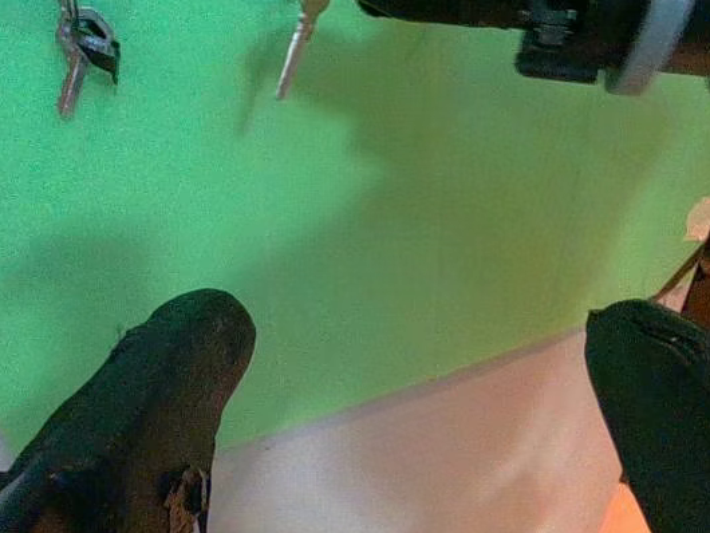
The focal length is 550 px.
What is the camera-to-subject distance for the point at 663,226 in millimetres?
474

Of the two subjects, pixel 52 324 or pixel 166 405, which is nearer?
pixel 166 405

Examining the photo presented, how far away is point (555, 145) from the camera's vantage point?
1.216ft

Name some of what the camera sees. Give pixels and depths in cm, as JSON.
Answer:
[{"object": "key", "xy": [298, 31], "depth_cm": 26.5}]

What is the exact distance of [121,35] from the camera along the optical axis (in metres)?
0.237

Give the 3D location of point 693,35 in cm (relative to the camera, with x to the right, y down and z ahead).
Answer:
(10.3, -7.0, 16.4)

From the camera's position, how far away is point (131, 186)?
0.270 meters

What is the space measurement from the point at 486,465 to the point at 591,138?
1.101 feet

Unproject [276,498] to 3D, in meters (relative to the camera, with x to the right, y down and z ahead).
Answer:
(-0.062, 0.185, 0.432)

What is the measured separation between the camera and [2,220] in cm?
25.3

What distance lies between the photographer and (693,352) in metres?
0.076

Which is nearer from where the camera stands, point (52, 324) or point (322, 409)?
point (52, 324)

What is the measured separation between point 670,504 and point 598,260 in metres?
0.414

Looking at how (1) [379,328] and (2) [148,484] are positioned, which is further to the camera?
(1) [379,328]

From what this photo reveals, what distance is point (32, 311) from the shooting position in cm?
28.0

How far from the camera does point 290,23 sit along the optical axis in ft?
0.857

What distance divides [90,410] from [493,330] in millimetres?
403

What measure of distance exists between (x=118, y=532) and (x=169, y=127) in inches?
9.17
